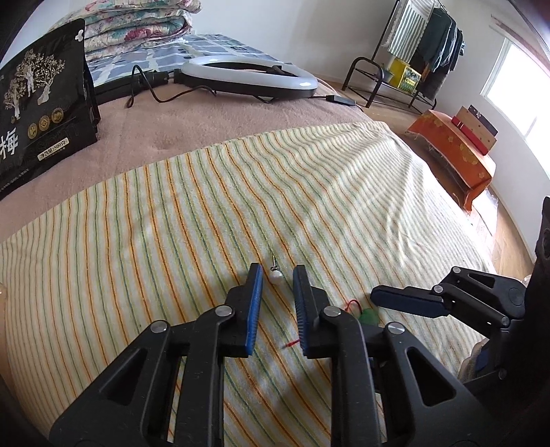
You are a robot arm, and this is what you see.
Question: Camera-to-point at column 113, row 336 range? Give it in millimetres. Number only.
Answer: 77

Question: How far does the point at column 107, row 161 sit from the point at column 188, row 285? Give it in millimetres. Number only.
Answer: 151

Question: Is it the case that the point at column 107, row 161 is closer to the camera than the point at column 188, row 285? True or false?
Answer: false

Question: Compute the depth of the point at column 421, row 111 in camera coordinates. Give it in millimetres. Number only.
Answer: 2203

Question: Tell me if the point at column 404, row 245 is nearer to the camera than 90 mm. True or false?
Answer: false

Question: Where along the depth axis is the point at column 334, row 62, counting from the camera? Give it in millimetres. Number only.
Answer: 1541

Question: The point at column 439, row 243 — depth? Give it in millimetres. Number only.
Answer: 183

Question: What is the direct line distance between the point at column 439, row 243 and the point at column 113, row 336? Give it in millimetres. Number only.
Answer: 293

